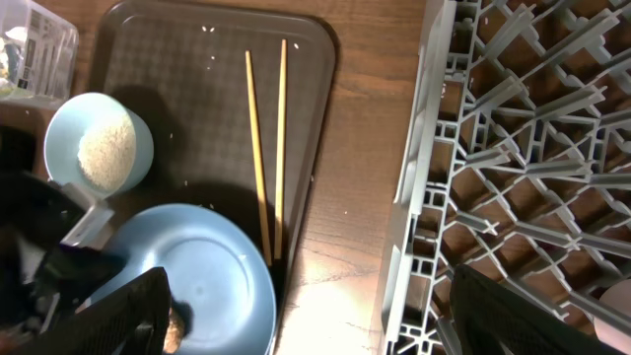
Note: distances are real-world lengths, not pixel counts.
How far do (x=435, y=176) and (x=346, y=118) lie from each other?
10.8 cm

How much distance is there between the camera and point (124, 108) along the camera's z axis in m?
0.339

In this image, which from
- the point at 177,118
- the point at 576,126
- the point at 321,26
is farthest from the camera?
the point at 177,118

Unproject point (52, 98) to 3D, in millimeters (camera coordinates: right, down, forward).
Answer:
(-318, -95, 388)

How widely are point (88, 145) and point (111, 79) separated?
8.7cm

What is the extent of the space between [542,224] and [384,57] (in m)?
0.224

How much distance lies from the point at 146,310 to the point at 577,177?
0.350 metres

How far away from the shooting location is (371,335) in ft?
1.088

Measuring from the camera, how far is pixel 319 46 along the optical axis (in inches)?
13.63

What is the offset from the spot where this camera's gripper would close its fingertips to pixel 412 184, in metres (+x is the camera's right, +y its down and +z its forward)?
(0.080, -0.028, 0.162)

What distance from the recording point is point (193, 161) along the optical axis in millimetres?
371

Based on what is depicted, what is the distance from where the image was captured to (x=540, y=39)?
30.2cm

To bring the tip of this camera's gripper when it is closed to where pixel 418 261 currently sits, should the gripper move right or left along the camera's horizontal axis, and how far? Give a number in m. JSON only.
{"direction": "right", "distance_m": 0.104}

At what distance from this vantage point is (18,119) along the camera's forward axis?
0.424 m

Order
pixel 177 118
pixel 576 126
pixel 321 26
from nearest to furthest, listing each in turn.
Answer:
pixel 576 126 < pixel 321 26 < pixel 177 118

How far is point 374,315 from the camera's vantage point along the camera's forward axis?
0.332 meters

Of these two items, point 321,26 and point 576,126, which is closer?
point 576,126

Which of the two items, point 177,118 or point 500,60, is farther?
point 177,118

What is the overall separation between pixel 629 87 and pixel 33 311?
0.535 m

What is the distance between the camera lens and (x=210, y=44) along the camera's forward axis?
1.218 feet

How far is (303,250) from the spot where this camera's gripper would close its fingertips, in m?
0.257

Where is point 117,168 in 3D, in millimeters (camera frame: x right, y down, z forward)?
(-234, -9, 383)

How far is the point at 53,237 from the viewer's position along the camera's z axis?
0.255 metres

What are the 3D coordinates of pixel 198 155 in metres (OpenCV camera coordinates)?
(-0.132, -0.024, 0.370)

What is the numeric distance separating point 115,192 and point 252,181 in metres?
0.157

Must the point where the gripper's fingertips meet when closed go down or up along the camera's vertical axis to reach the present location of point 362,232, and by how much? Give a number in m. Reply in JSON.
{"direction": "down", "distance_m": 0.024}
